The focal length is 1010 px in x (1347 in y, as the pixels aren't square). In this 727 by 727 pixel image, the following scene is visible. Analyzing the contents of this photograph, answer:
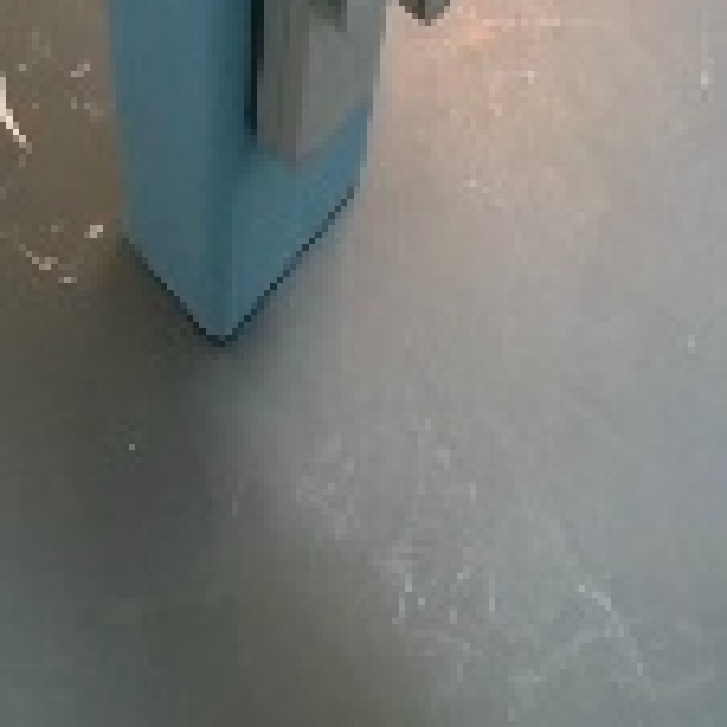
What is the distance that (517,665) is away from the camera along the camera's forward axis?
16.8 centimetres

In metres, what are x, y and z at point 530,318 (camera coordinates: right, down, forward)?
(0.029, -0.007, 0.189)

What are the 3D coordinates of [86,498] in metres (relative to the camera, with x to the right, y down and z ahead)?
(-0.045, 0.017, 0.162)

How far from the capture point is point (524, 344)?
18.7 cm

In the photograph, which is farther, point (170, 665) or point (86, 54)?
point (86, 54)

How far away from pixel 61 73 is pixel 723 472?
13.1cm

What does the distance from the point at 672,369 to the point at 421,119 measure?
0.185 feet

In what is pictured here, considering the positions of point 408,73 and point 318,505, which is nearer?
point 318,505

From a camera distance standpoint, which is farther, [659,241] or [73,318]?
[659,241]

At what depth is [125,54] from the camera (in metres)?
0.148

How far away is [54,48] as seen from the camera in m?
0.188

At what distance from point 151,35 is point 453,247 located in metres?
0.072

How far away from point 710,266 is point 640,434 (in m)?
0.032

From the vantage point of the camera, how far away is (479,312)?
18.8 centimetres

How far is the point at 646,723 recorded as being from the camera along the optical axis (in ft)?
0.556

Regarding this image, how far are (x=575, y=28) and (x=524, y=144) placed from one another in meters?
0.027

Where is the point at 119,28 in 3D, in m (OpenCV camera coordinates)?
(-0.036, -0.037, 0.144)

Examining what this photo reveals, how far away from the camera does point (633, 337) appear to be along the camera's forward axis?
192 mm

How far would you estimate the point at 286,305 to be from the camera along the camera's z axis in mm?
181

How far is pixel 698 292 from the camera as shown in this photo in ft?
0.648
